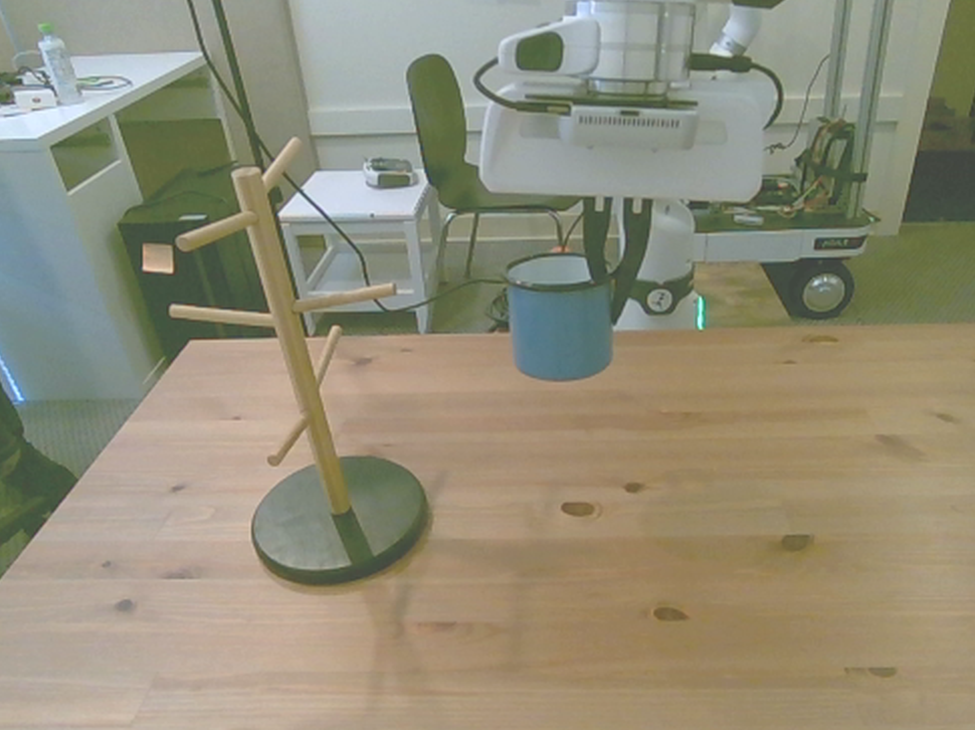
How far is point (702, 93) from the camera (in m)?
0.527
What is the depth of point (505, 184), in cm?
56.0
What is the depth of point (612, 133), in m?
0.543
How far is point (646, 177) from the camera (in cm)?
55.3
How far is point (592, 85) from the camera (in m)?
0.528
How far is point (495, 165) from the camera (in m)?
0.553
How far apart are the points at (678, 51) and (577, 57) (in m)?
0.066
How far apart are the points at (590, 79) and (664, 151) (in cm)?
7.5
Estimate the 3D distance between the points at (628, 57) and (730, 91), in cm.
8.0
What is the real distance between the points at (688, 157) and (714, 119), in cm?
3.0
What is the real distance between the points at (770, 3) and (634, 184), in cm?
16.7
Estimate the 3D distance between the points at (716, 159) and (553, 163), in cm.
11.4
